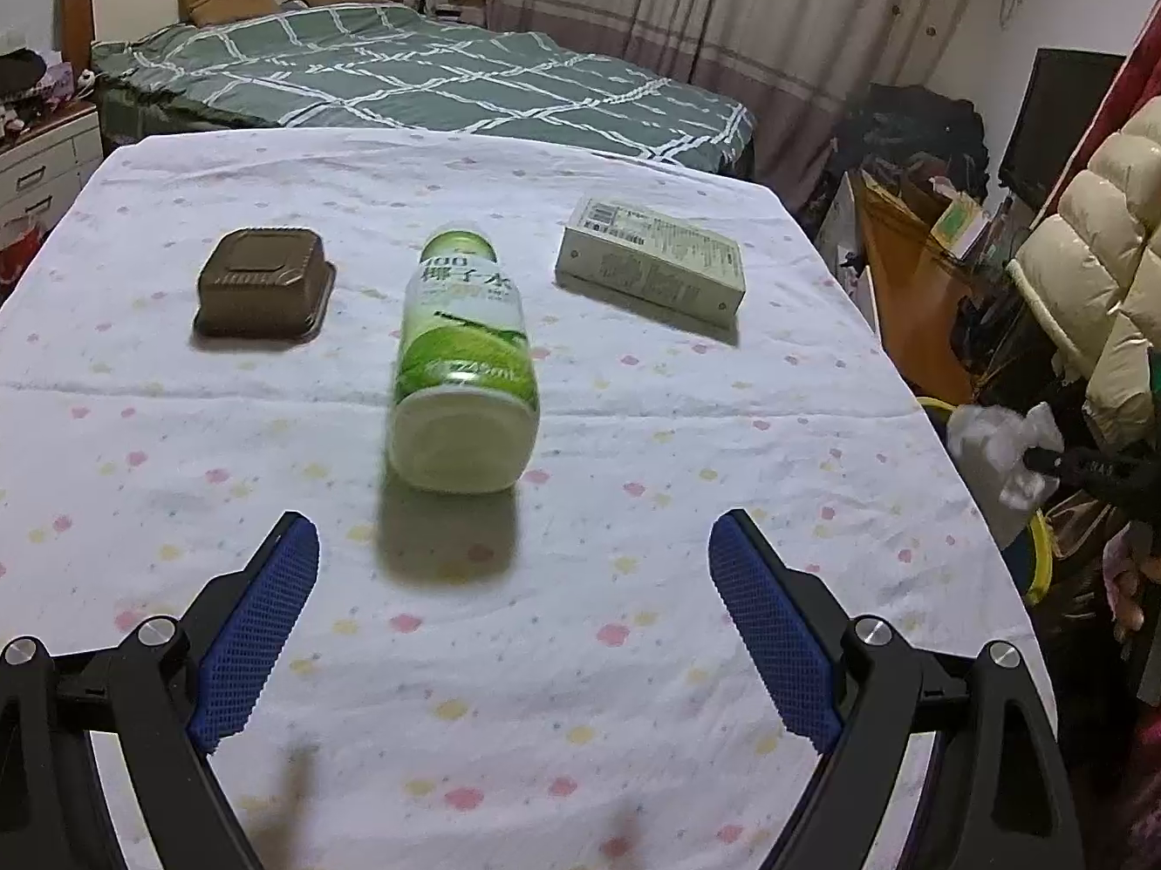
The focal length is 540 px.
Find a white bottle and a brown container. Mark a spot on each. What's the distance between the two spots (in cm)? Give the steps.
White bottle: at (466, 408), depth ≈ 16.8 cm
Brown container: at (267, 282), depth ≈ 23.3 cm
Offset across the image ≈ 11.4 cm
Depth offset = 23.3 - 16.8 = 6.5 cm
Distance = √(offset across the image² + depth offset²) = √(11.4² + 6.5²) = 13.1 cm
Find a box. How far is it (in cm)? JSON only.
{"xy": [625, 247], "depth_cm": 30.7}
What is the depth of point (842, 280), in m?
1.334
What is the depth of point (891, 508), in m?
0.230
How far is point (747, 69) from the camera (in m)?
2.371
